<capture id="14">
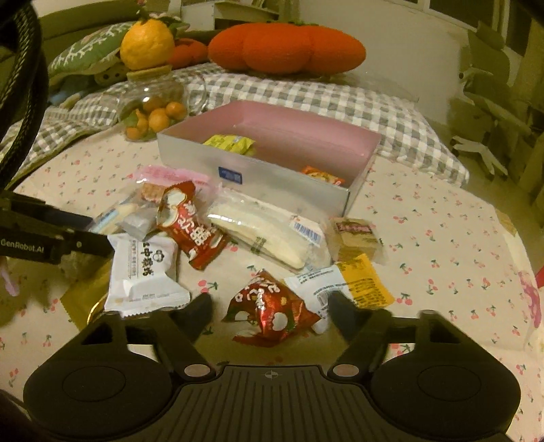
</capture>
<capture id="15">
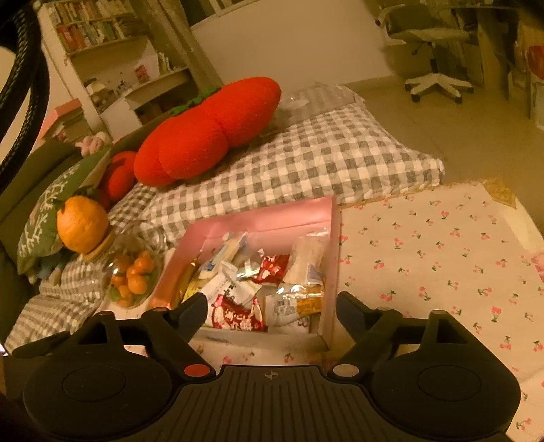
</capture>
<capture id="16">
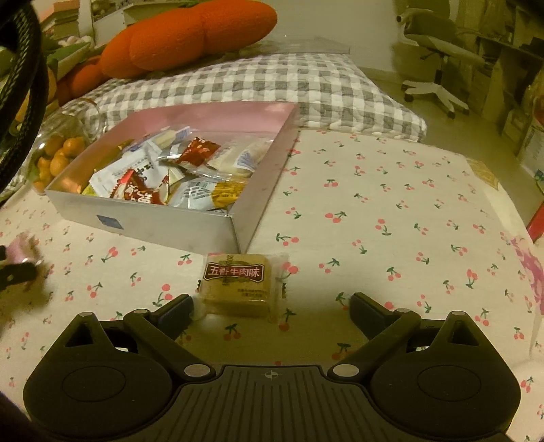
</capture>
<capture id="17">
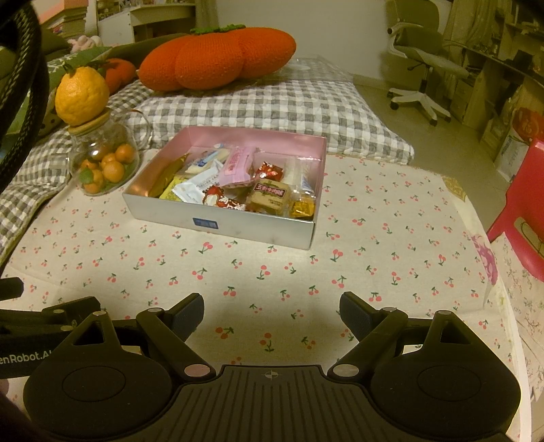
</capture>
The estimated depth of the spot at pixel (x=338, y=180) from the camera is 380 millimetres.
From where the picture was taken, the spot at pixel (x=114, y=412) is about 36 millimetres away.
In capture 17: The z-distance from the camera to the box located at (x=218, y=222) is 287 millimetres.
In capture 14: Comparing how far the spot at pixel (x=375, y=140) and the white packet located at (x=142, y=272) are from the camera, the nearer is the white packet located at (x=142, y=272).
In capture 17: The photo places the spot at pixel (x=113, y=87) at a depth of 561 millimetres.
